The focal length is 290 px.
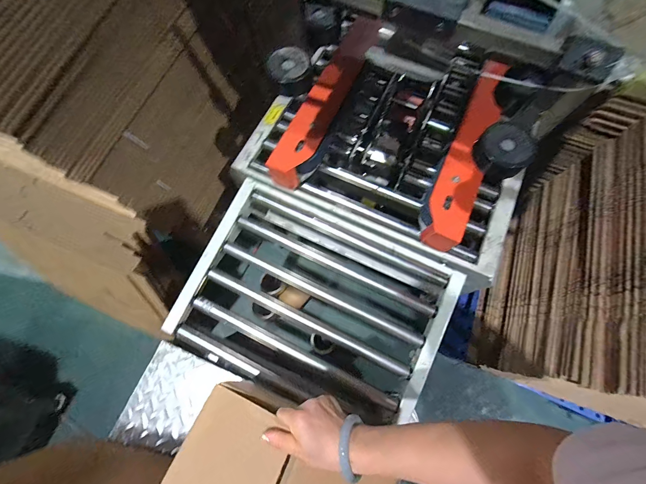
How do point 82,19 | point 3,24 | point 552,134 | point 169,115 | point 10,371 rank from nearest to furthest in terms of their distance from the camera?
1. point 3,24
2. point 82,19
3. point 169,115
4. point 552,134
5. point 10,371

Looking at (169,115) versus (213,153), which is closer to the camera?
(169,115)

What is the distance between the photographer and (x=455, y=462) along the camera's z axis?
1.018ft

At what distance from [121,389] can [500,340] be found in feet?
4.887

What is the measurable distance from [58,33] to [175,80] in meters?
0.254

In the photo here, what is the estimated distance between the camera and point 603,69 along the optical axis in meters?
0.316

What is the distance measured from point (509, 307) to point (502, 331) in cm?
7.7

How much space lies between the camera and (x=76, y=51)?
1.530 feet

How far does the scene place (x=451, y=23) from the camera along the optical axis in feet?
1.156

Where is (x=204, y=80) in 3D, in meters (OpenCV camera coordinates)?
(-0.307, -0.419, 0.751)

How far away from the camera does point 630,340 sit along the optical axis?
498 mm

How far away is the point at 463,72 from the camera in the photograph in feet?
2.551

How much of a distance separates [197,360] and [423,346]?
21.56 inches

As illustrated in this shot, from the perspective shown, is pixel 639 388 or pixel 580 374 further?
pixel 580 374

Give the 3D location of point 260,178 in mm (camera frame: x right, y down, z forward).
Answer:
(-161, -164, 752)

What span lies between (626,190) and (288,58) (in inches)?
28.62

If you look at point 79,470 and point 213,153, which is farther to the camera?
point 213,153

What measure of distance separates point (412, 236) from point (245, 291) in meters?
0.422

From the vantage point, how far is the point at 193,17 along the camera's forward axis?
0.643 metres

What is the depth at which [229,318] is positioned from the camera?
67.7cm

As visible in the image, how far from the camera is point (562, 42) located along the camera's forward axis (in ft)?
1.094

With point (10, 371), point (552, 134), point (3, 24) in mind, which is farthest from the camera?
point (10, 371)

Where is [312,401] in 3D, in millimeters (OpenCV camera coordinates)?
(-15, 212, 384)
